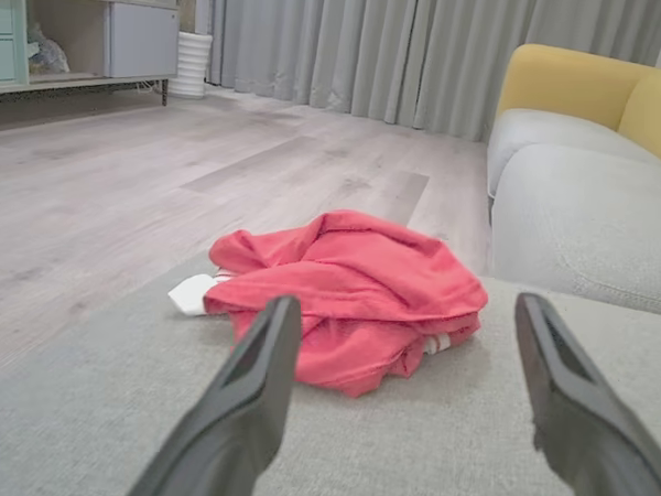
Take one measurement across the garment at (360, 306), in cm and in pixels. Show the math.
Actual size ≈ 19.3 cm
Edge pixels: (210, 252), (459, 343)
Size in the image = √((459 − 210)² + (343 − 252)²) = 265 px
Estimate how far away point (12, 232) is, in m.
1.20
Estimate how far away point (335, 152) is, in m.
2.49
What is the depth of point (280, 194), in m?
1.79
